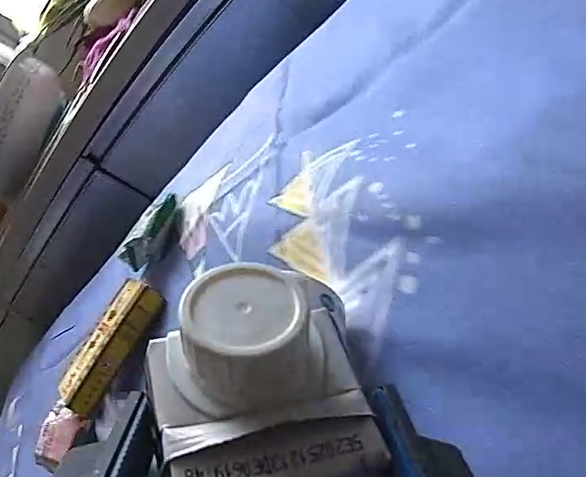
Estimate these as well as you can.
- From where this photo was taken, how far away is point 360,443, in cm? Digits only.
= 9.7
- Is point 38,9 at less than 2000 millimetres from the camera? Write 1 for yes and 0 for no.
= 1
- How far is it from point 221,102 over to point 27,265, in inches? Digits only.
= 18.4
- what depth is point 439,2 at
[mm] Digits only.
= 273
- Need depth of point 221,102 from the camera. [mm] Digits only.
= 751
